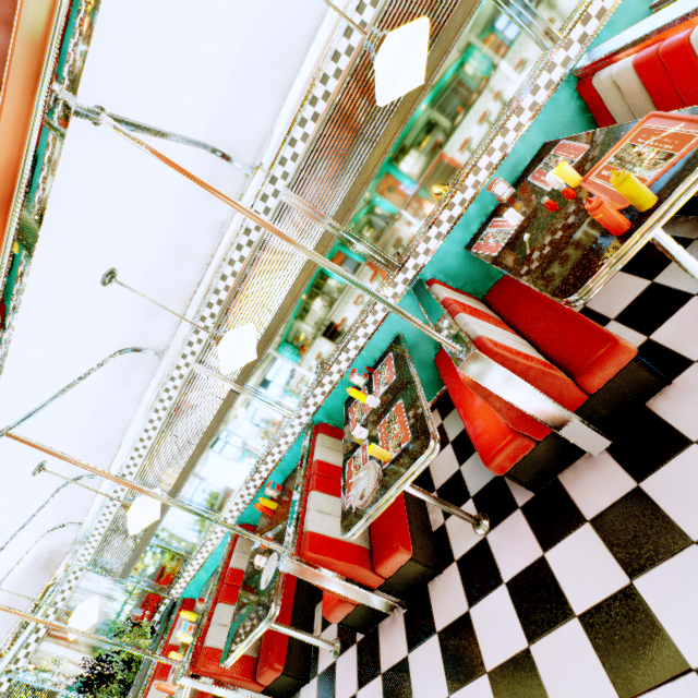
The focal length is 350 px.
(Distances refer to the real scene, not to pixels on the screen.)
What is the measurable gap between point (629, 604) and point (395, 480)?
1214mm

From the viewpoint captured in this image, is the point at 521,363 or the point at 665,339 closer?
the point at 521,363

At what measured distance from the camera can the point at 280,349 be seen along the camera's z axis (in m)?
3.70

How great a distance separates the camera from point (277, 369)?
380 cm

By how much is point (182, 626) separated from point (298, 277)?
15.2 feet

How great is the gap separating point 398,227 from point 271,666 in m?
4.28

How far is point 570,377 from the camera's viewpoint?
202 cm

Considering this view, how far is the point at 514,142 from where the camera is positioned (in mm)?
2840

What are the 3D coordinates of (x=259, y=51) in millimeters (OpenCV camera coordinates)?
(-624, -2062, 2422)

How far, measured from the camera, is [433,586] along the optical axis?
2672 millimetres

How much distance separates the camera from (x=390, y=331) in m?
3.56

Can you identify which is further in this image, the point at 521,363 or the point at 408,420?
the point at 408,420

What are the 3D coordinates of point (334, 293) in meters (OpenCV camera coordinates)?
(-0.15, -0.54, 3.44)

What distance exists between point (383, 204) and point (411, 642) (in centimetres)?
349

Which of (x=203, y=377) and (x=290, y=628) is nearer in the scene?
(x=290, y=628)

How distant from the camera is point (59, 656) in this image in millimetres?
4969

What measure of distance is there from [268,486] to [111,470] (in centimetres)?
190

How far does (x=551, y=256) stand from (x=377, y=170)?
1633 mm

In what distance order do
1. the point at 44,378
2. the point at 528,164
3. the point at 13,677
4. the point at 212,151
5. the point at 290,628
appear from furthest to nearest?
the point at 13,677 → the point at 290,628 → the point at 528,164 → the point at 212,151 → the point at 44,378

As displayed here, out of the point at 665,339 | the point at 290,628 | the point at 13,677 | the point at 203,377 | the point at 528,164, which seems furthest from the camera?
the point at 13,677

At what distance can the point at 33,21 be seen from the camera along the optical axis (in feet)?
3.41

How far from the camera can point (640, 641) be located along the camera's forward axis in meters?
1.53

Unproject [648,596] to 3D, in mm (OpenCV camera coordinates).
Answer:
(1357, 1120, 1582)
